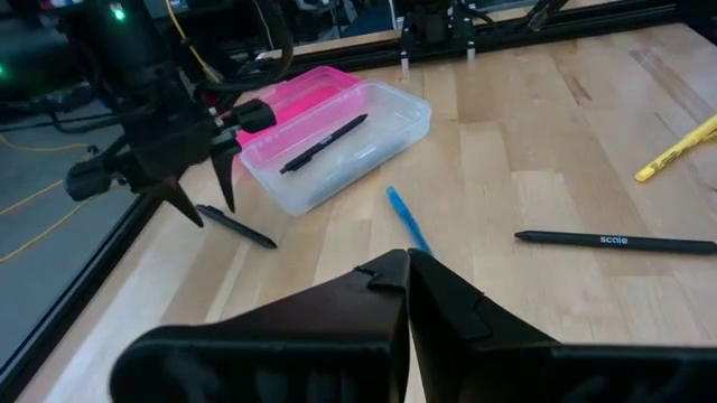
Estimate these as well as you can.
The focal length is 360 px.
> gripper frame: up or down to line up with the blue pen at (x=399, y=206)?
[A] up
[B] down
B
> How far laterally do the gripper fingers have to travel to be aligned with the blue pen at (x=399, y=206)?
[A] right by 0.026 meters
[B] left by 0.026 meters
A
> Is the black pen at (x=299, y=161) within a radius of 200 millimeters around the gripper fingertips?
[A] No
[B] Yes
A
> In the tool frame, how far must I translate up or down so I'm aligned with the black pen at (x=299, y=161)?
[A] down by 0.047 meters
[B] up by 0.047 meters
A
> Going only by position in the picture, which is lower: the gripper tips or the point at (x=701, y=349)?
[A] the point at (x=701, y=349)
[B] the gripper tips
A
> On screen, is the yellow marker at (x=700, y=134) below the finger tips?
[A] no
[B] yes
A
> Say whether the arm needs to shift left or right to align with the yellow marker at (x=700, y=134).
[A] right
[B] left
A
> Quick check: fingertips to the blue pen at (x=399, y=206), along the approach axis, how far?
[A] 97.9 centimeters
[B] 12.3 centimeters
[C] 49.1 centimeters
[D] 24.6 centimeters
D
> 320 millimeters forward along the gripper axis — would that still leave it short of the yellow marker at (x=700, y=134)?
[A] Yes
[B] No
B
